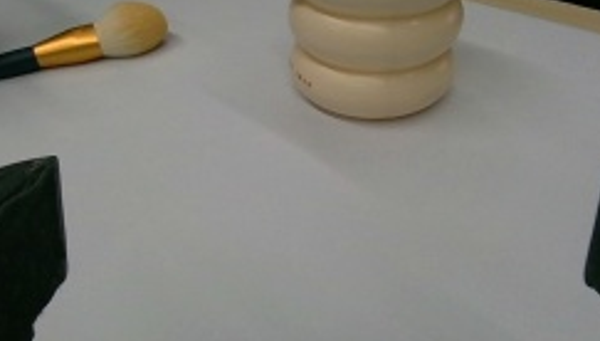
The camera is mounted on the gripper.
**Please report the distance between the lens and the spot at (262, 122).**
0.323 meters

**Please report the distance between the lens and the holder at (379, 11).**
0.274 meters

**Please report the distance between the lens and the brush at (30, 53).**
0.372 meters

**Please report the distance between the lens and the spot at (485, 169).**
0.284 meters

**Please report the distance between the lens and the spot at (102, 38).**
0.378 meters

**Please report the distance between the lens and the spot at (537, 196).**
0.268 meters

